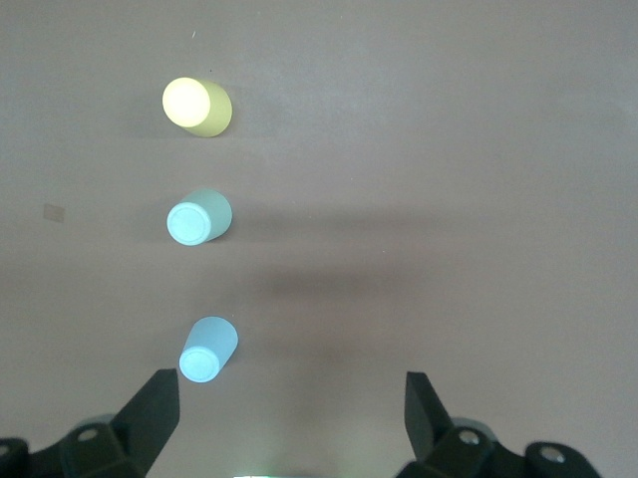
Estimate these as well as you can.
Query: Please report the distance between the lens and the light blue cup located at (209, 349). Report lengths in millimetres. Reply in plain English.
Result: The camera is separated from the light blue cup located at (209, 349) by 535 mm.
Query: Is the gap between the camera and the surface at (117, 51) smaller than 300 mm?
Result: No
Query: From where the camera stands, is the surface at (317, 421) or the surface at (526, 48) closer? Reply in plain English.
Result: Between the surface at (317, 421) and the surface at (526, 48), the one more in the foreground is the surface at (526, 48).
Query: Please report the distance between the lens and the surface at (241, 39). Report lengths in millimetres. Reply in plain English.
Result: Along the camera's viewing axis, the surface at (241, 39) is 516 mm out.
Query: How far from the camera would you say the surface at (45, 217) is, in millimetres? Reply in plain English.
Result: The surface at (45, 217) appears at a camera distance of 566 mm.
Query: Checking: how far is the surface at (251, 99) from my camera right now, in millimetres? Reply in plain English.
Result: The image puts the surface at (251, 99) at a depth of 534 mm.
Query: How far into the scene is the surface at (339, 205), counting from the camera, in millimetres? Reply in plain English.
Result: Looking through the camera, the surface at (339, 205) is about 571 mm away.
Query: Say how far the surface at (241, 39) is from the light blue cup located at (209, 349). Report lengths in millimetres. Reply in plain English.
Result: The segment joining the surface at (241, 39) and the light blue cup located at (209, 349) has a length of 426 mm.
